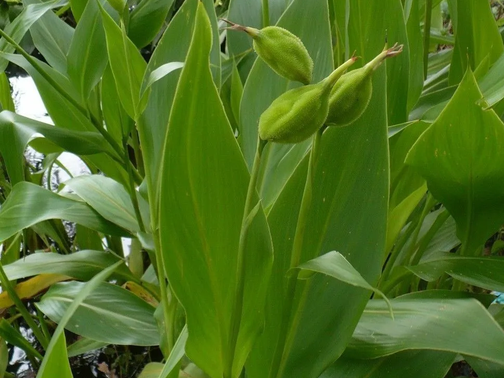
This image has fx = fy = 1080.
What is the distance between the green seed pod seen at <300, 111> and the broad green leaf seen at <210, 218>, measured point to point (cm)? around 15.3 cm
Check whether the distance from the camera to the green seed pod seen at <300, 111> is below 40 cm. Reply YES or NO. NO
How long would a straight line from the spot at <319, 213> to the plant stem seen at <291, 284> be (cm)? around 7.9 cm
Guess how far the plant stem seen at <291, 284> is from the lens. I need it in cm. around 77.7 cm
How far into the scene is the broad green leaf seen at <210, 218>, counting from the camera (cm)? around 75.4 cm
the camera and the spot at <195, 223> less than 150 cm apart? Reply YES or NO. YES
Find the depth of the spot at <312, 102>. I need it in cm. around 63.2 cm
